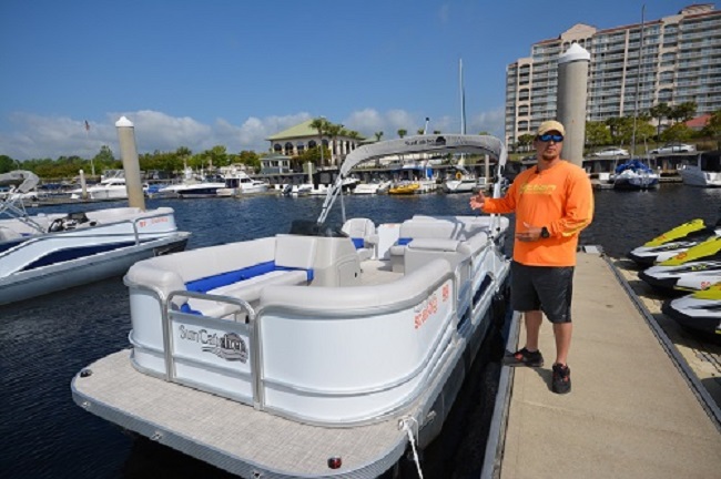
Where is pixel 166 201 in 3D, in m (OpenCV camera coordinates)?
(-28.76, -5.69, 59.41)

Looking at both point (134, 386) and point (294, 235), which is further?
point (294, 235)

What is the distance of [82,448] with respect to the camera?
15.3 ft

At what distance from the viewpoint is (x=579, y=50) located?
38.7 feet

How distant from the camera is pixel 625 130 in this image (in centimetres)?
7094

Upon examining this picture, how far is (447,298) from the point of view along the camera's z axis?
152 inches

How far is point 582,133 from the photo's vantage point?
1179 centimetres

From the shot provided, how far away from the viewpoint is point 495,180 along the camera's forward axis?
5863 mm

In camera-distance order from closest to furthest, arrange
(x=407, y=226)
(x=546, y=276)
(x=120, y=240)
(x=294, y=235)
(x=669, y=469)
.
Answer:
(x=669, y=469)
(x=546, y=276)
(x=294, y=235)
(x=407, y=226)
(x=120, y=240)

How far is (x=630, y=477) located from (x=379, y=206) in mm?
38253

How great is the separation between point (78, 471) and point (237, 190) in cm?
5948

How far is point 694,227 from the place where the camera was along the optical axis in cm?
943

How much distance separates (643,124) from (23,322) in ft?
279

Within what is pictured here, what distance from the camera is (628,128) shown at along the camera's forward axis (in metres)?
70.2

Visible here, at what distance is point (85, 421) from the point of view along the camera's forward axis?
5.19 m

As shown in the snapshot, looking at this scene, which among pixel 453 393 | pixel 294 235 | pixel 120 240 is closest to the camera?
pixel 453 393

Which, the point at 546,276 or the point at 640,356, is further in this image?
the point at 640,356

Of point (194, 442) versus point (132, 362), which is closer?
point (194, 442)

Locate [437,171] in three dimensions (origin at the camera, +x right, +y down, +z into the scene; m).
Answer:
(14.50, -12.83, 75.19)

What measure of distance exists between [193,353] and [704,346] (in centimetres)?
686

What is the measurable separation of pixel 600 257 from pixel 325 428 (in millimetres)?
8737

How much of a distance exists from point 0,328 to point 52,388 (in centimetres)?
413

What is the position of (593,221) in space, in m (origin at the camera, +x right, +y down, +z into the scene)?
(13.74, -1.08, 23.53)
